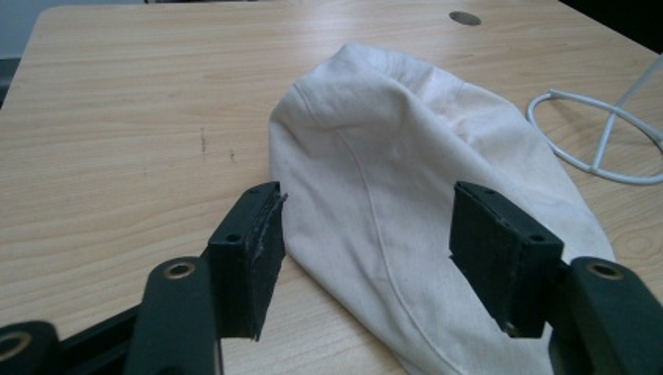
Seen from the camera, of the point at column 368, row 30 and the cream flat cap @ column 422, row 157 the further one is the point at column 368, row 30.
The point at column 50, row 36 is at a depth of 359 mm.
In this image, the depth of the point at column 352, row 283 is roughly 194 mm.
